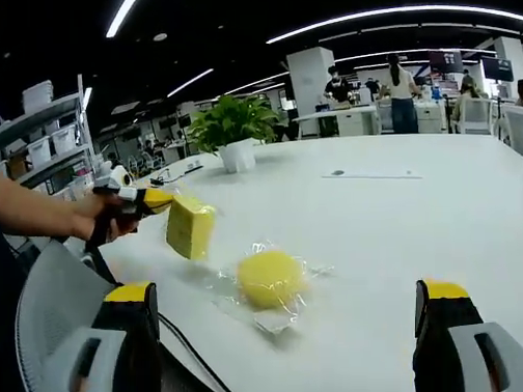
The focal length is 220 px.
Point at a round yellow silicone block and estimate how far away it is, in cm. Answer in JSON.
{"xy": [270, 278], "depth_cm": 24.3}
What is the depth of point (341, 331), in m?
0.19
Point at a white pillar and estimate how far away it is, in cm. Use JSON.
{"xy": [309, 63], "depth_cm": 508.1}
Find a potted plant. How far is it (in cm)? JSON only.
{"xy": [226, 130], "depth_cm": 79.0}
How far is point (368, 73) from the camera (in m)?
5.50
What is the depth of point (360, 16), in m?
2.79
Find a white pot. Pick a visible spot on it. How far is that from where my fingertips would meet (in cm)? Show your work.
Where the fingertips would meet: pixel (305, 277), depth: about 12.8 cm
White pot: pixel (238, 156), depth: about 86.5 cm
Forward = object depth - fingertip depth = 86.5 - 12.8 = 73.7 cm
Right of the fingertips: about -20.8 cm
Down from the fingertips: about -18.8 cm
Total distance = sqrt(forward^2 + right^2 + down^2) = sqrt(73.7^2 + (-20.8)^2 + (-18.8)^2) = 78.9 cm
